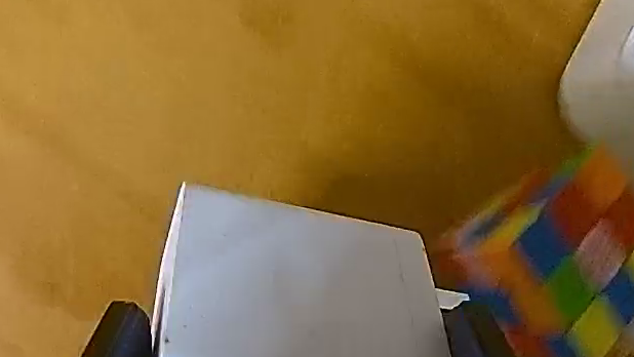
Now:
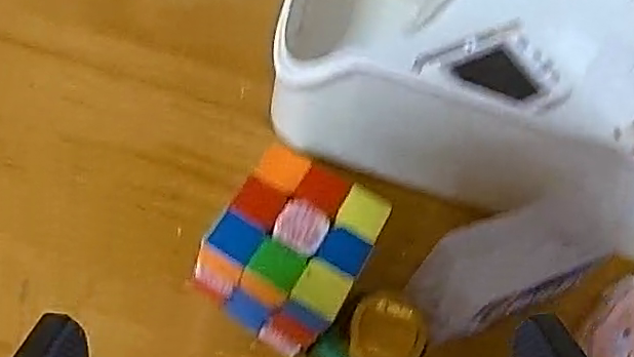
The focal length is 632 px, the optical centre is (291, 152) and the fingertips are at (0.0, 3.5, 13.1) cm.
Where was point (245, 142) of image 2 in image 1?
[531, 96]
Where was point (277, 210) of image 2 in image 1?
[586, 228]
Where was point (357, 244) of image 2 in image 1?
[632, 292]
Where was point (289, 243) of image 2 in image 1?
[586, 268]
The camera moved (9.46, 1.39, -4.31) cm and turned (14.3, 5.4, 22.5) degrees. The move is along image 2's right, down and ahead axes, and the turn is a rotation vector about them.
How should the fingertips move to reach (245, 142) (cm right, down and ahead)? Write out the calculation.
In image 1: (531, 96)
Lens distortion: large, but it has little effect on this depth
Without the rotation = (531, 96) rotated by (-14.3, -5.4, -22.5) degrees = (457, 176)
Shift in x = 457 - 245 = 212 px
Pixels from centre = 457 - 291 = 166 px
Depth = (focal length × move right - pixels from centre × move ahead) / shift = (632 × 9.46 - 166 × (-4.31)) / 212 = (5978.72 - (-715.46)) / 212 = 6694.18 / 212 = 31.6 cm
Right of the camera = (x - centre x) × depth / focal length = (245 - 291) × 31.6 / 632 = -2.3 cm
Down from the camera = (y - centre y) × depth / focal length = (142 - 152) × 31.6 / 632 = -0.5 cm
From the fingertips = (right, down, depth) - fingertips = (-2.3, -0.5, 31.6) - (0.0, 3.5, 13.1) = (-2.3, -4.0, 18.5) cm
Is that point where the fingertips would close? no
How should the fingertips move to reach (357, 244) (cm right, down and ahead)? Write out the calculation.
In image 1: (632, 292)
Lens distortion: too large to triangulate
Depth by eye ≈ 22.8 cm
Right of the camera = (x - centre x) × depth / focal length = (357 - 291) × 22.8 / 632 = 2.4 cm
Down from the camera = (y - centre y) × depth / focal length = (244 - 152) × 22.8 / 632 = 3.3 cm
From the fingertips = (right, down, depth) - fingertips = (2.4, 3.3, 22.8) - (0.0, 3.5, 13.1) = (2.4, -0.2, 9.7) cm
Is that point where the fingertips would close? no
